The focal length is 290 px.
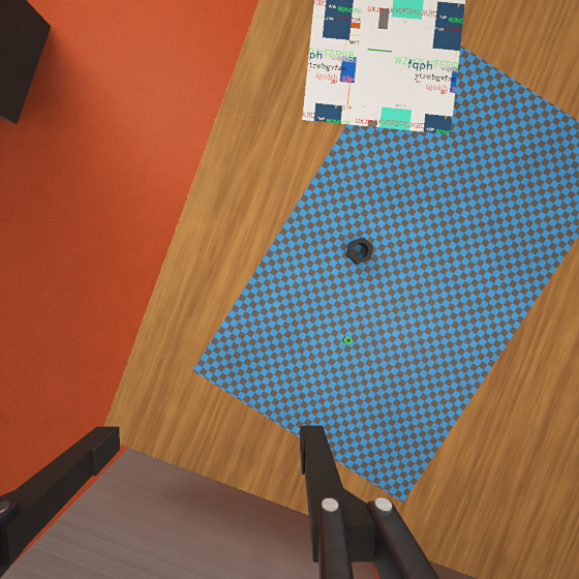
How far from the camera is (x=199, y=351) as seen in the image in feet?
1.394

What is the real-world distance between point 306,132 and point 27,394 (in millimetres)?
1384

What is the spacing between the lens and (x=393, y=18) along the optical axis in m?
0.410

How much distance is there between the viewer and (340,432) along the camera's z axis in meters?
0.426

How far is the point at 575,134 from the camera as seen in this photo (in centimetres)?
41.3

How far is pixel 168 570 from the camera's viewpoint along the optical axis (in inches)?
16.05

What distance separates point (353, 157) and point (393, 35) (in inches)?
7.00

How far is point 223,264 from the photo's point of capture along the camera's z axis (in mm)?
421

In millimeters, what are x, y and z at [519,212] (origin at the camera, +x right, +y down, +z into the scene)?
(327, -109, 416)

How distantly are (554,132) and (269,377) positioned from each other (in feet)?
1.749

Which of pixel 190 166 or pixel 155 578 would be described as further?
pixel 190 166

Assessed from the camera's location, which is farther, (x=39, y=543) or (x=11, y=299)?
(x=11, y=299)

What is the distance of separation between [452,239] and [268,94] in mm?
333

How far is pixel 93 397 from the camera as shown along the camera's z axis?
3.650ft

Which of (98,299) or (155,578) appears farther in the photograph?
(98,299)

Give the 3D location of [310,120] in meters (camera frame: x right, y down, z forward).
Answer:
(0.030, -0.239, 0.415)

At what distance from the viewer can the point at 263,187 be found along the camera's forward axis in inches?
16.47
